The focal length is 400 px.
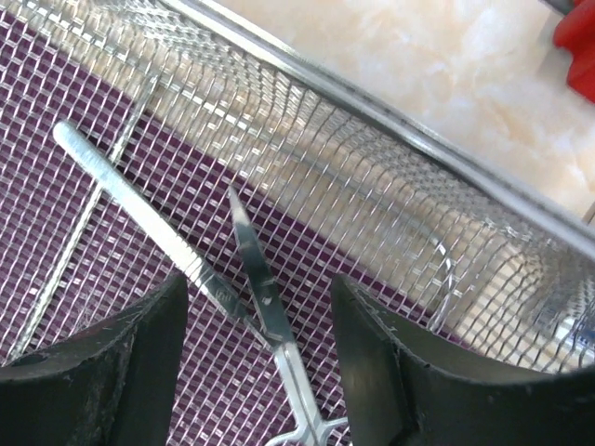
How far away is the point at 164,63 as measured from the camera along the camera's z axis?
157 mm

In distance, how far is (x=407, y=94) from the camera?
0.535 ft

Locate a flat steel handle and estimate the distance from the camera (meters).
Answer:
[125, 200], 0.159 meters

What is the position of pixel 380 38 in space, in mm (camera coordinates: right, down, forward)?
(32, -72, 160)

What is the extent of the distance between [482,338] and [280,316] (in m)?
0.087

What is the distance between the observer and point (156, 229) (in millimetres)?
161

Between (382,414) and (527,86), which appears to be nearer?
(382,414)

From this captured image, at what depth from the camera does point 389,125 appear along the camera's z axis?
9.9cm

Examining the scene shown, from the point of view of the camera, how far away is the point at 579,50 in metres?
0.150

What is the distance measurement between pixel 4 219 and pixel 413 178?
0.171 meters

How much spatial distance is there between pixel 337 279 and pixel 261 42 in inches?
3.13

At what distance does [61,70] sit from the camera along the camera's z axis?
0.156 meters

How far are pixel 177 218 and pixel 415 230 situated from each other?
0.326 ft

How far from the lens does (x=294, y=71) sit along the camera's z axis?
9.6 cm

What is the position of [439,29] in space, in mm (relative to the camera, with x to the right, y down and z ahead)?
(55, -76, 160)

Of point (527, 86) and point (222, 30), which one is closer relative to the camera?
point (222, 30)

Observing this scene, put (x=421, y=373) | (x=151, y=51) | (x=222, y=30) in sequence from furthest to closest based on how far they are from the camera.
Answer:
1. (x=151, y=51)
2. (x=222, y=30)
3. (x=421, y=373)

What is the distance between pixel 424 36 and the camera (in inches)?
6.32
